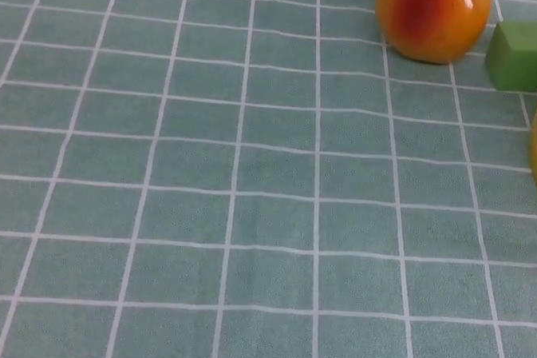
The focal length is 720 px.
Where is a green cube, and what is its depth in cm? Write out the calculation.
Position in the image: (521, 54)
Opposite edges: (519, 90), (523, 22)
Size in the image = sqrt((523 - 519)**2 + (90 - 22)**2) = 68 px
True size ~ 4.6 cm
Distance from the camera = focal length * true size / size in the image = 720 * 4.6 / 68 = 48.7 cm
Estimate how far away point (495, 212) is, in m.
0.432
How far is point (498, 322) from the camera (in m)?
0.382
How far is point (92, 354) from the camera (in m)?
0.339
